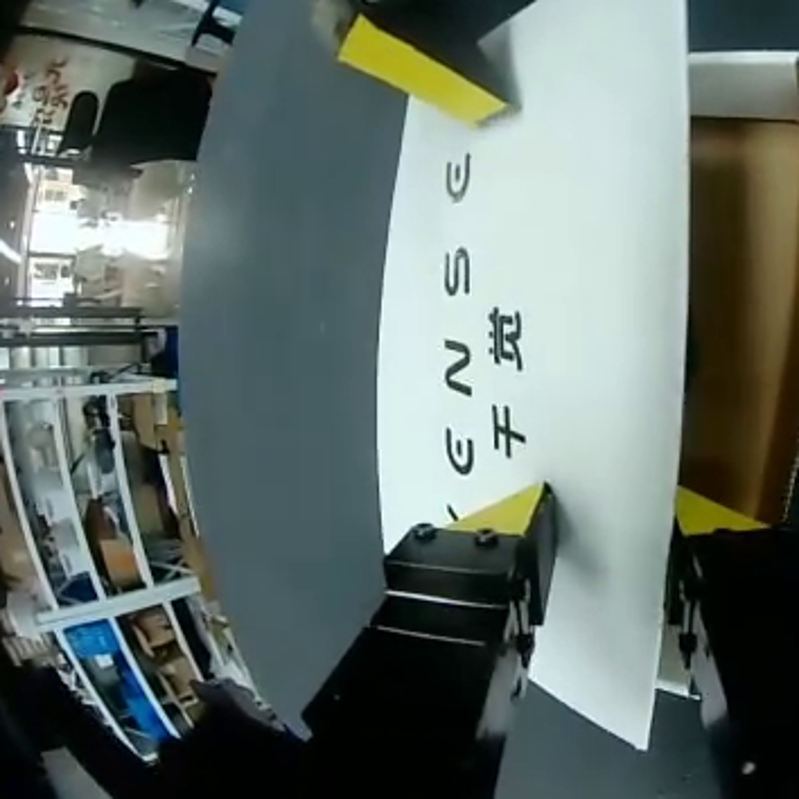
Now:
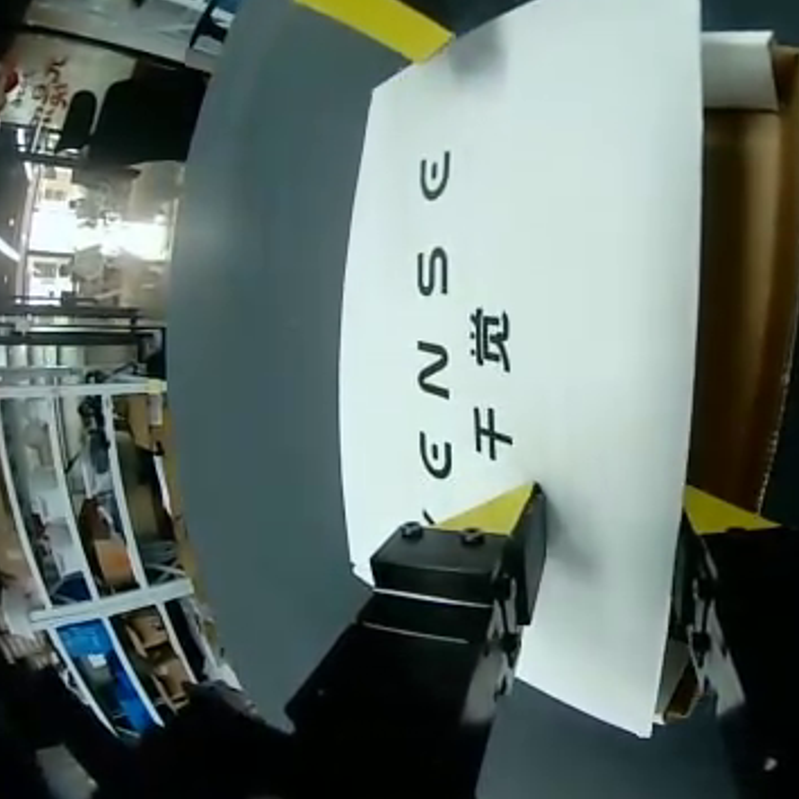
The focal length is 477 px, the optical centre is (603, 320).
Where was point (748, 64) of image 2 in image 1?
[772, 81]
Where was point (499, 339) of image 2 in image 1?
moved
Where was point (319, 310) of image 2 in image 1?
[349, 310]
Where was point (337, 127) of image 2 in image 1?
[363, 130]
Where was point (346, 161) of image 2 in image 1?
[374, 163]
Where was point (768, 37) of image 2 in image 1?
[795, 57]
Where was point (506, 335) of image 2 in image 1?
moved
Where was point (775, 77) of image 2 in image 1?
out of view
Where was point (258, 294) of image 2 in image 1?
[282, 295]
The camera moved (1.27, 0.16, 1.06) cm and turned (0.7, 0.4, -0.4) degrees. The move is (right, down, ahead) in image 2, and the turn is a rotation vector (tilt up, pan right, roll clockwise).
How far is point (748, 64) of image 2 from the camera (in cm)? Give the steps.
Match in image 1: (772, 81)
Lens distortion: too large to triangulate
Estimated depth ≈ 10.8 cm
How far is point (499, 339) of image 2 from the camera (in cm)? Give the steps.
Match in image 1: it moved, so can't triangulate
Estimated depth ≈ 11.7 cm
